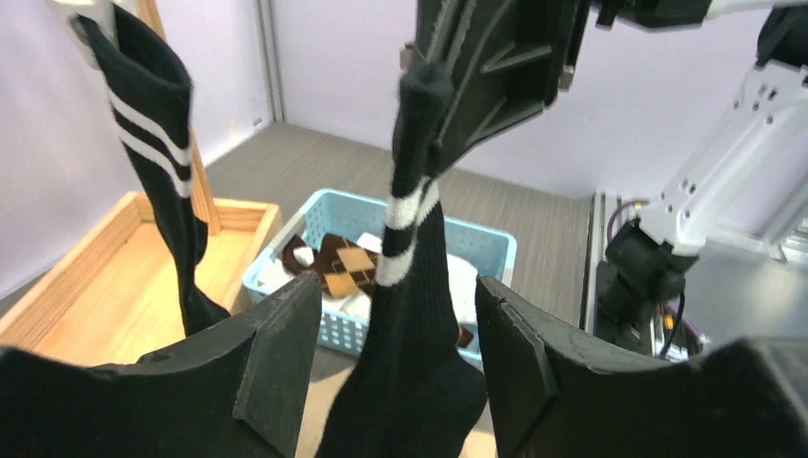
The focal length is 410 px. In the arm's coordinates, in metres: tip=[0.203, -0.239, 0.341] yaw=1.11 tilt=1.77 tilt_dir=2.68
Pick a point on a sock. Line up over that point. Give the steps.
Sock: at (144, 72)
Spot straight below the gripper: (396, 280)
Error right in the picture ≈ -0.089 m
Error up in the picture ≈ 0.040 m
Picture right, in the arm's axes = (cos(yaw), sin(yaw)) = (cos(1.11), sin(1.11)) = (0.445, 0.896)
Picture up, in the arm's axes = (-sin(yaw), cos(yaw)) = (-0.896, 0.445)
Move = error right × picture right + error up × picture up = -0.089 × (0.445, 0.896) + 0.040 × (-0.896, 0.445) = (-0.075, -0.062) m
Target = tip + move = (0.203, -0.239) + (-0.075, -0.062) = (0.128, -0.301) m
Length of the move = √((-0.075)² + (-0.062)²) = 0.097 m
Lined up to begin with (within 0.02 m)? 0.097 ≥ 0.02, so no
